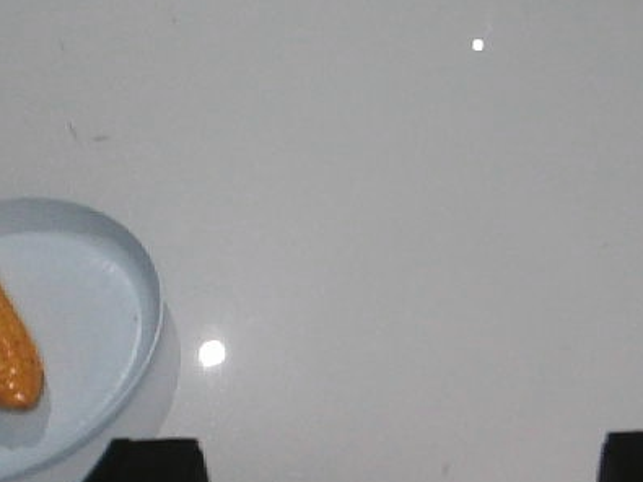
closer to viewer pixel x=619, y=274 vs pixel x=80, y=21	pixel x=619, y=274
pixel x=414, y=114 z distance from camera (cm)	57.9
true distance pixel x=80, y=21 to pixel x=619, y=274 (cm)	44.6
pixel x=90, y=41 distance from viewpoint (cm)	63.4
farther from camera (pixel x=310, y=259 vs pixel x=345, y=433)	pixel x=310, y=259
